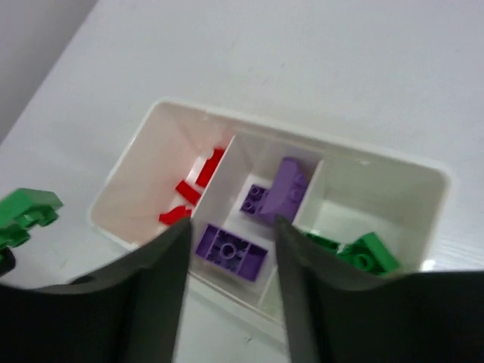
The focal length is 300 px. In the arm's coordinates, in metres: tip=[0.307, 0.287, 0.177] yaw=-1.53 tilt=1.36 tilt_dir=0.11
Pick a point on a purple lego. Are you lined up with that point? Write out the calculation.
Purple lego: at (222, 249)
Where the gripper would land if it went straight down: (290, 274)
Gap right in the picture ≈ -0.046 m
Gap up in the picture ≈ 0.015 m
Picture right, in the arm's axes = (cos(yaw), sin(yaw)) = (cos(-1.53), sin(-1.53)) = (0.041, -0.999)
Picture up, in the arm's axes = (-sin(yaw), cos(yaw)) = (0.999, 0.041)
Move = gap right × picture right + gap up × picture up = -0.046 × (0.041, -0.999) + 0.015 × (0.999, 0.041) = (0.013, 0.047) m
New position = tip + move = (0.307, 0.287) + (0.013, 0.047) = (0.320, 0.334) m
Length of the move = √(0.013² + 0.047²) = 0.049 m
Lined up (within 0.02 m)? 0.049 ≥ 0.02, so no
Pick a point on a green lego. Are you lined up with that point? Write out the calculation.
Green lego: at (26, 208)
Where the gripper would land if it went straight down: (290, 274)
Gap right in the picture ≈ -0.075 m
Gap up in the picture ≈ -0.002 m
Picture right, in the arm's axes = (cos(yaw), sin(yaw)) = (cos(-1.53), sin(-1.53)) = (0.041, -0.999)
Picture up, in the arm's axes = (-sin(yaw), cos(yaw)) = (0.999, 0.041)
Move = gap right × picture right + gap up × picture up = -0.075 × (0.041, -0.999) + (-0.002) × (0.999, 0.041) = (-0.005, 0.075) m
New position = tip + move = (0.307, 0.287) + (-0.005, 0.075) = (0.302, 0.362) m
Length of the move = √((-0.005)² + 0.075²) = 0.075 m
Lined up (within 0.02 m)? 0.075 ≥ 0.02, so no
